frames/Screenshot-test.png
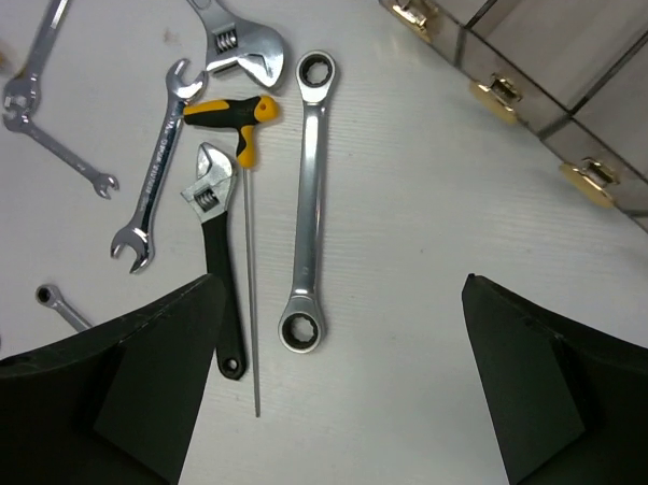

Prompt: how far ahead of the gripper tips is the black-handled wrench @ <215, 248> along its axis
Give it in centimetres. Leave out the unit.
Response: 12.5

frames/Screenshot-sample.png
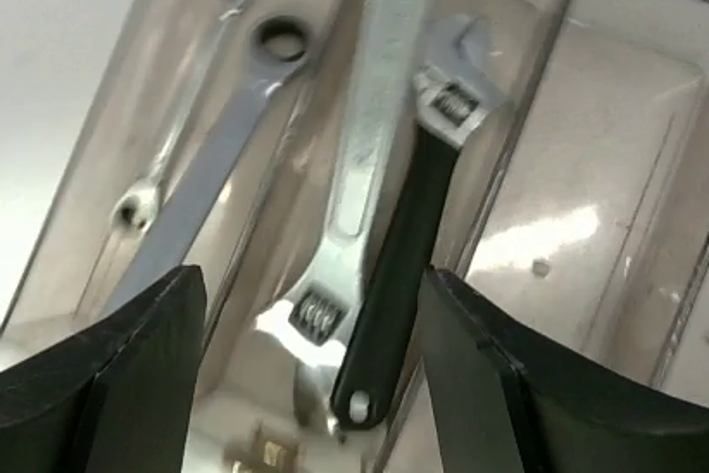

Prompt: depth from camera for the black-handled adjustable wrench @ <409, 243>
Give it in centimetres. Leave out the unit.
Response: 29.1

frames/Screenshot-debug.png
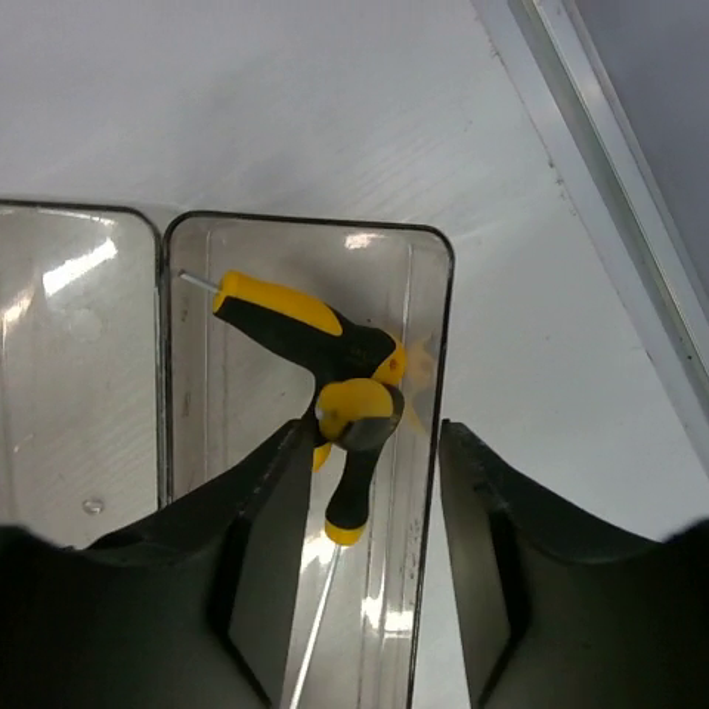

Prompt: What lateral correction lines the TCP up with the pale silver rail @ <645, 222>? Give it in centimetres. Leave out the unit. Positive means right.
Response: 10.7

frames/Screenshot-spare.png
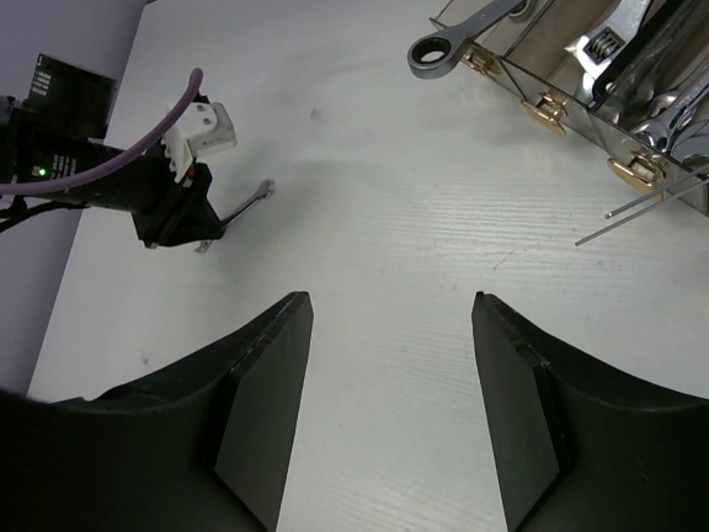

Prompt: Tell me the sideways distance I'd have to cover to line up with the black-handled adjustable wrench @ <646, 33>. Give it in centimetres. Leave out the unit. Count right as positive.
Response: 16.9

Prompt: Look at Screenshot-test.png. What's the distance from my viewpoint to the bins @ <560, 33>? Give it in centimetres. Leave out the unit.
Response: 29.3

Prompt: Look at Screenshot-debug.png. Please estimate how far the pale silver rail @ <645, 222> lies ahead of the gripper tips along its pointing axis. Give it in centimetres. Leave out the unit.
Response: 10.9

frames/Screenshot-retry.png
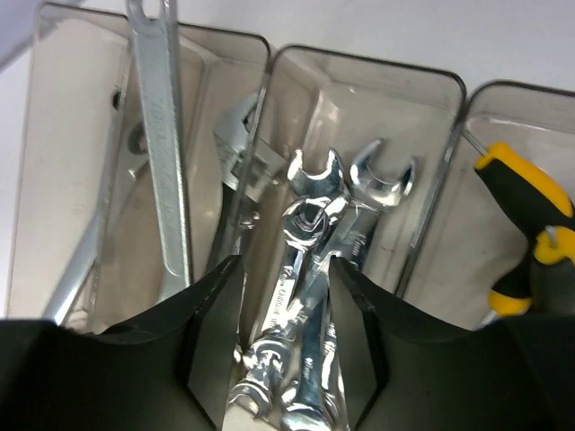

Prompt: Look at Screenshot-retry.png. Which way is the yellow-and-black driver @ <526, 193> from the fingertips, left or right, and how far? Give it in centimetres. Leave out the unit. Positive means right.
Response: 9.2

